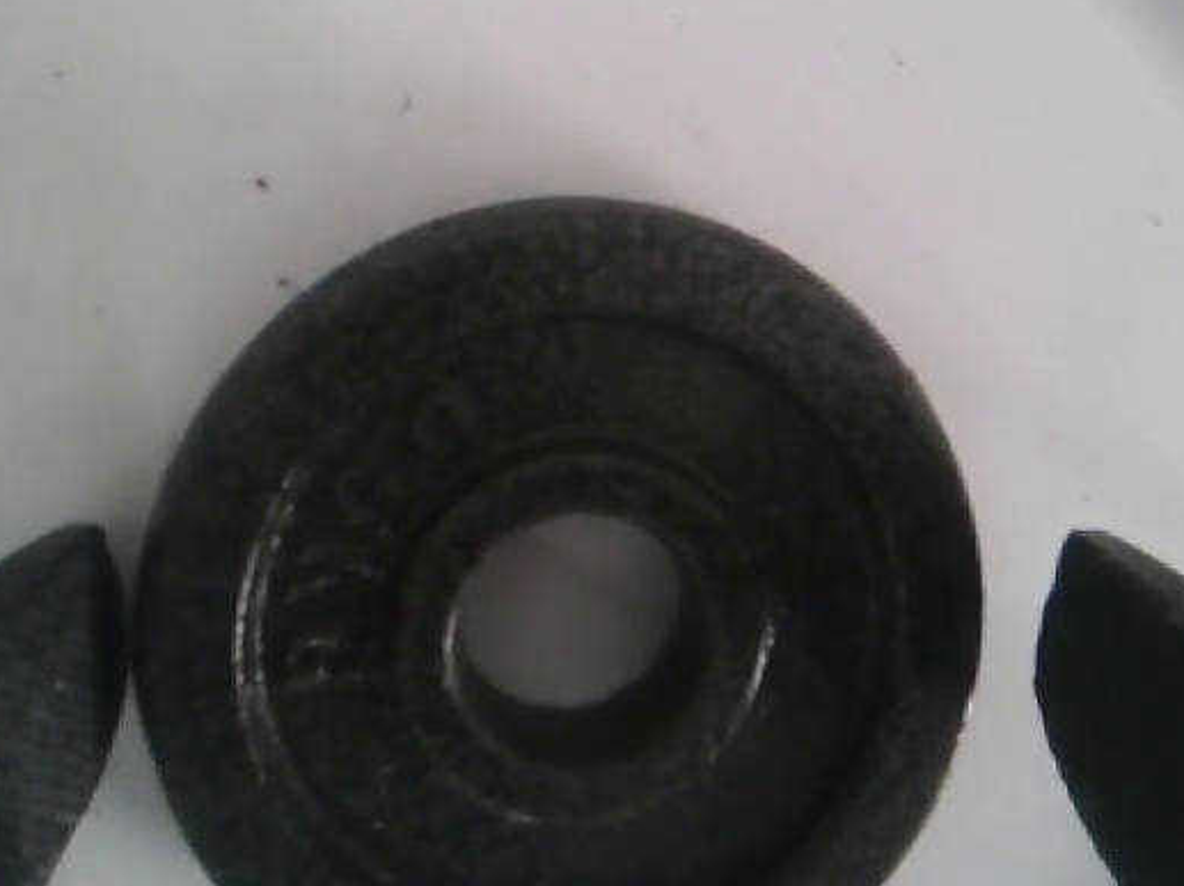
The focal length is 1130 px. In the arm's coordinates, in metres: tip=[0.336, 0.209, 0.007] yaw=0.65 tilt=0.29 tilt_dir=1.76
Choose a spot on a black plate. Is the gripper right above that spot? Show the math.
Black plate: pixel (571, 564)
Spot straight below the gripper: (564, 561)
Offset right in the image ≈ 0.001 m
Offset up in the image ≈ -0.001 m
Image right, in the arm's axes = (cos(yaw), sin(yaw)) = (cos(0.65), sin(0.65)) = (0.796, 0.605)
Image up, in the arm's axes = (-sin(yaw), cos(yaw)) = (-0.605, 0.796)
Move = offset right · image right + offset up · image up = 0.001 · (0.796, 0.605) + (-0.001) · (-0.605, 0.796) = (0.001, 0.000) m
New position = tip + move = (0.336, 0.209) + (0.001, 0.000) = (0.337, 0.209) m
Length of the move = √(0.001² + 0.000²) = 0.001 m
Lined up (within 0.02 m)? 0.001 < 0.02, so yes
